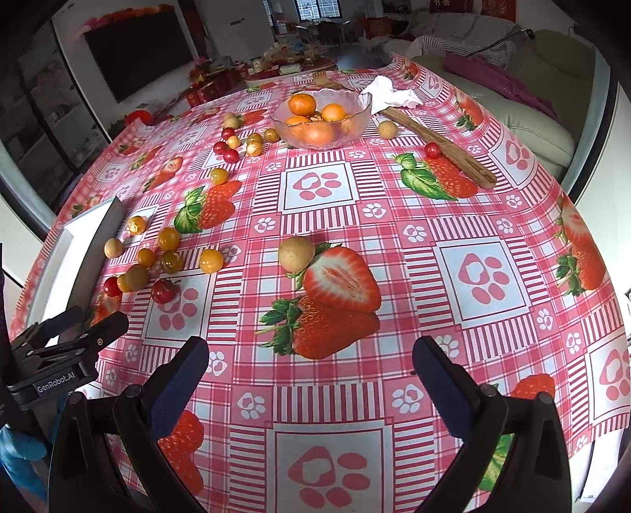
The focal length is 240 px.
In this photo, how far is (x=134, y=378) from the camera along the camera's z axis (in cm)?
15.5

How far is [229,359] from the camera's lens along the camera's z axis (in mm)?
155

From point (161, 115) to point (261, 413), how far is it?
2.85 metres

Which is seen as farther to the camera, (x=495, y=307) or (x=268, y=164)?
(x=268, y=164)

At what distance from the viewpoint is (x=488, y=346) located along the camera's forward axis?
124mm

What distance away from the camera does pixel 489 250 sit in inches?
6.30

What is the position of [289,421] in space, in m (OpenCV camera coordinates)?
(-0.012, 0.092, 0.127)

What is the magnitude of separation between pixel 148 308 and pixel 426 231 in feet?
0.84

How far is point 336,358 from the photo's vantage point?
0.470 feet

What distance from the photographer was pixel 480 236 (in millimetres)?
168

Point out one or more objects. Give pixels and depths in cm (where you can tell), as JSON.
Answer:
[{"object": "crumpled white tissue", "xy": [391, 95], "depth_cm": 28.1}, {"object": "longan", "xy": [296, 253], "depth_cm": 17.1}, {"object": "sofa", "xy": [532, 111]}, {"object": "wooden stick", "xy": [442, 146], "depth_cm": 22.6}]

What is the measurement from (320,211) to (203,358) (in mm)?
158

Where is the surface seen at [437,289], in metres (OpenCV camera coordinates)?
(0.090, 0.014, 0.154)

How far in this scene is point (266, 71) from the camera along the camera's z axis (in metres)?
1.34

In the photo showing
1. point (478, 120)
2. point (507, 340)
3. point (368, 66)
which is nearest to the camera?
point (507, 340)

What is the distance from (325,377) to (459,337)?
3.62 inches

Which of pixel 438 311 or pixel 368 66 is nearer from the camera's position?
pixel 438 311

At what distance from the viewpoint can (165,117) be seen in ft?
5.20
